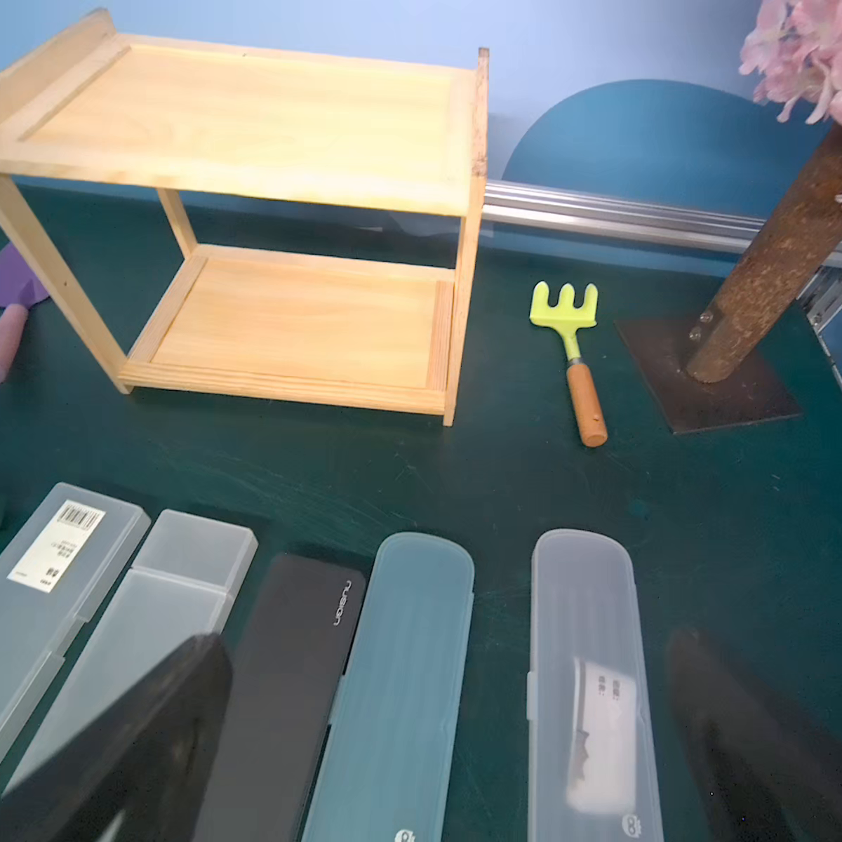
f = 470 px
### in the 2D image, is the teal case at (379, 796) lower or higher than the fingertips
lower

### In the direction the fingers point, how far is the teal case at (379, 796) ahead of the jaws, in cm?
8.9 centimetres

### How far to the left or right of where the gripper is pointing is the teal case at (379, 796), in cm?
left 3.5 centimetres

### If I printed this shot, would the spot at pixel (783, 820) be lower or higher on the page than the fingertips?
lower

